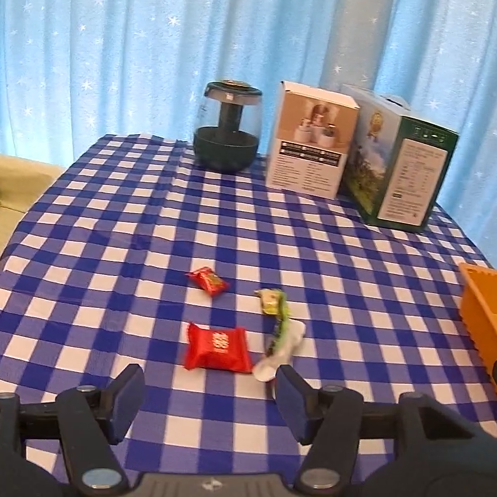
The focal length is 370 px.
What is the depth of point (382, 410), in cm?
8.7
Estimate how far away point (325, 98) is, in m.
0.563
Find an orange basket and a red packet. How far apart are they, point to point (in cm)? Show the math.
Orange basket: at (491, 285), depth ≈ 43.8 cm
Red packet: at (217, 347), depth ≈ 33.2 cm
Offset in the image plane ≈ 41.3 cm
Depth offset = 43.8 - 33.2 = 10.6 cm
Total distance = √(offset in the image plane² + depth offset²) = √(41.3² + 10.6²) = 42.6 cm
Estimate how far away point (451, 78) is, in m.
0.635
